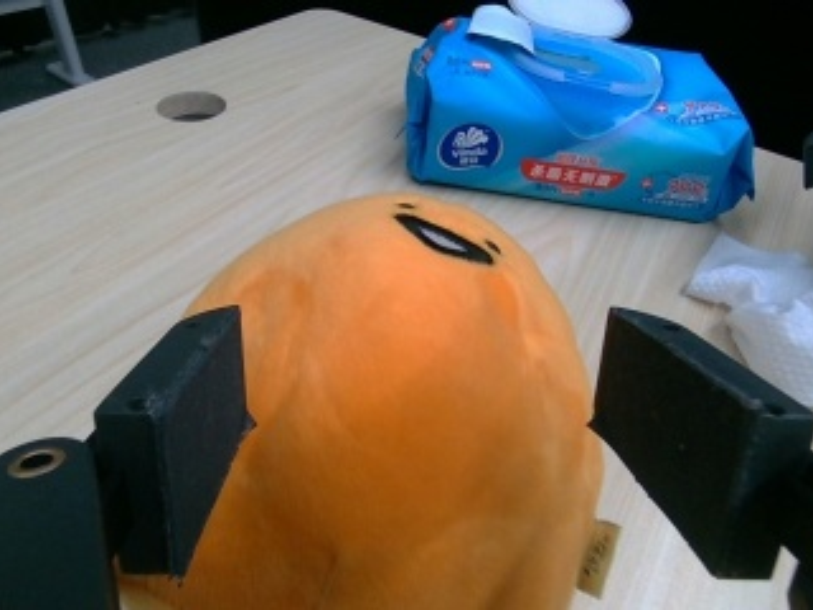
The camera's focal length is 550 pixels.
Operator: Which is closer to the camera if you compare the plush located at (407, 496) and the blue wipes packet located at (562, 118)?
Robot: plush
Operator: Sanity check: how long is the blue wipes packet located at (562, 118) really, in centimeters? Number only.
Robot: 19.8
